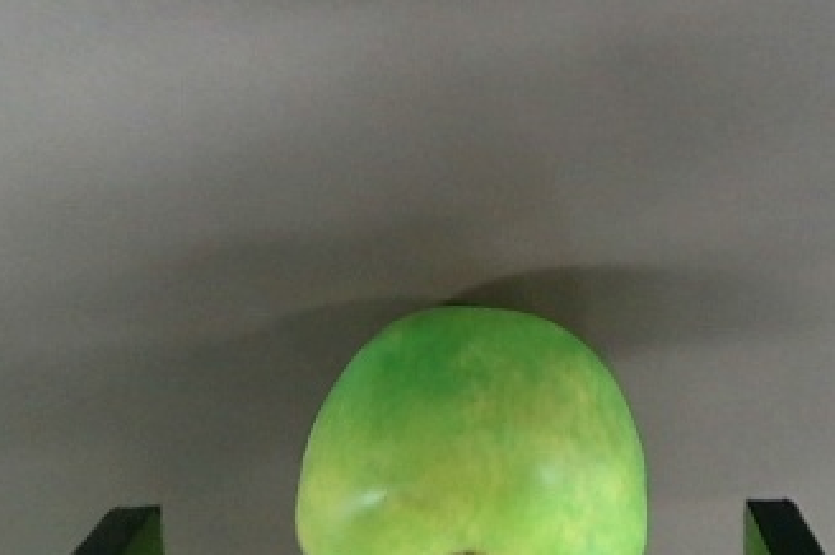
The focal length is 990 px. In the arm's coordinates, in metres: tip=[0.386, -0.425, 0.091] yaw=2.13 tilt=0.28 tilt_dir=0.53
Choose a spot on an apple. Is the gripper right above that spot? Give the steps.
Apple: pixel (472, 487)
Spot straight below the gripper: (477, 248)
Gap right in the image ~ 0.000 m
Gap up in the image ~ -0.026 m
Image right, in the arm's axes = (cos(yaw), sin(yaw)) = (cos(2.13), sin(2.13)) = (-0.531, 0.848)
Image up, in the arm's axes = (-sin(yaw), cos(yaw)) = (-0.848, -0.531)
Move = gap right * image right + gap up * image up = 0.000 * (-0.531, 0.848) + (-0.026) * (-0.848, -0.531) = (0.022, 0.014) m
Target = tip + move = (0.386, -0.425) + (0.022, 0.014) = (0.408, -0.411) m
Distance to move = sqrt(0.022**2 + 0.014**2) = 0.026 m
Lined up (within 0.02 m)? 0.026 >= 0.02, so no
